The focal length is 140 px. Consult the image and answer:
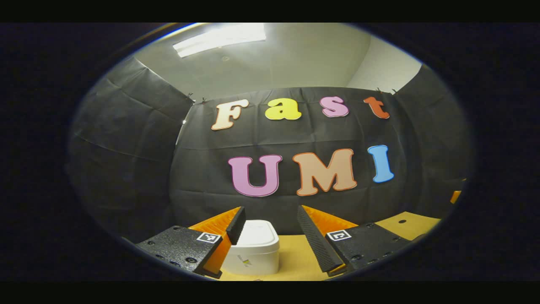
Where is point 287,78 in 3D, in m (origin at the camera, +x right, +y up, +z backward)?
(0.324, 1.567, -2.076)

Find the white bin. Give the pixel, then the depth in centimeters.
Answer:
(255, 247), 23.9 centimeters

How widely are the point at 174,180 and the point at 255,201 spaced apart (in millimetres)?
598

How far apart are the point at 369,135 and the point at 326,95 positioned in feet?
1.456

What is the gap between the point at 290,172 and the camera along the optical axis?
2.246 ft

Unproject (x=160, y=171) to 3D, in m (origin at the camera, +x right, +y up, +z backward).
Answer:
(-0.725, -0.135, -0.651)

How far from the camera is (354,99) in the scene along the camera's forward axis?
2.508 feet

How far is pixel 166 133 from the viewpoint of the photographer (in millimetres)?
718

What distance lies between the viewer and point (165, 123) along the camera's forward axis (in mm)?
699

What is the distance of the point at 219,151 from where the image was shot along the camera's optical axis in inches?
30.78

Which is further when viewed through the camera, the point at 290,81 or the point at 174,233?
the point at 290,81

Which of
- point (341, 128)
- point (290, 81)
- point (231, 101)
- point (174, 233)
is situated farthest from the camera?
point (290, 81)

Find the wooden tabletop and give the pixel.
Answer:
[297,259]

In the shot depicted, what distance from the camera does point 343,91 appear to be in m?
0.810

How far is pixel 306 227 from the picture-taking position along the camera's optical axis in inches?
4.13

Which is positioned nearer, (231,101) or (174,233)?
(174,233)

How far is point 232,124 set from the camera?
86.0cm

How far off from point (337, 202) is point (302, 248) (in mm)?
339

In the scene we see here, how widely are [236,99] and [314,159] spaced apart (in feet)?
2.550
